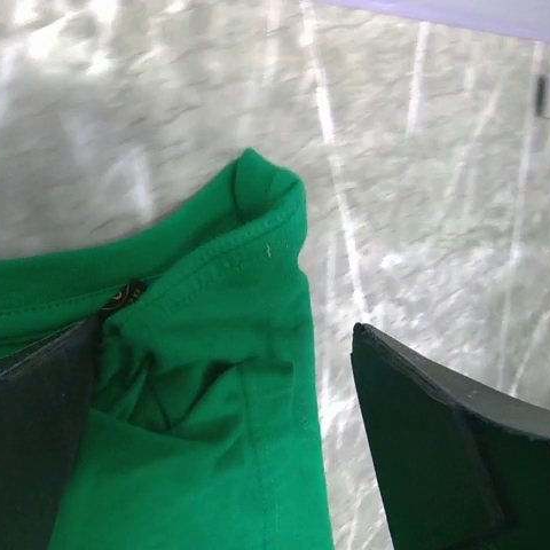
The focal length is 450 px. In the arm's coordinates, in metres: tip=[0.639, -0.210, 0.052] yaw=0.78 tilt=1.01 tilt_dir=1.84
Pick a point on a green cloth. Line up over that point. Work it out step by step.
Green cloth: pixel (199, 457)
Spot straight below the gripper: (193, 323)
Error right in the image ≈ 0.004 m
Error up in the image ≈ -0.053 m
Image right, in the arm's axes = (cos(yaw), sin(yaw)) = (cos(0.78), sin(0.78)) = (0.711, 0.703)
Image up, in the arm's axes = (-sin(yaw), cos(yaw)) = (-0.703, 0.711)
Move = error right × image right + error up × image up = 0.004 × (0.711, 0.703) + (-0.053) × (-0.703, 0.711) = (0.040, -0.035) m
Goal = tip + move = (0.639, -0.210) + (0.040, -0.035) = (0.679, -0.245) m
Length of the move = √(0.040² + (-0.035)²) = 0.053 m
Lined up already (within 0.02 m)? 0.053 ≥ 0.02, so no
